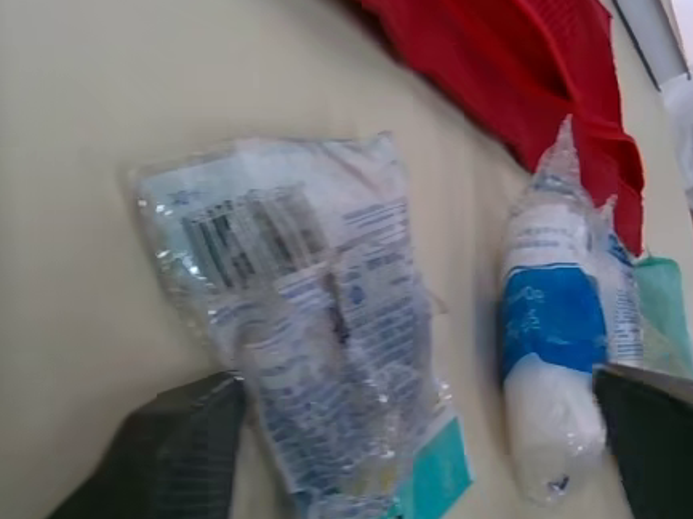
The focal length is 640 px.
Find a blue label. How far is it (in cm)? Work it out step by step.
Pixel: (551, 314)
Endpoints: (503, 323), (602, 317)
Size in the image = sqrt((602 - 503)^2 + (323 - 317)^2) = 99 px
Actual size ≈ 2.9 cm
Depth = focal length * actual size / size in the image = 640 * 2.9 / 99 = 18.7 cm
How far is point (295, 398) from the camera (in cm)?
10.9
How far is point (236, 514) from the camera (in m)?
0.101
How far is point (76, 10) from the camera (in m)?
0.093
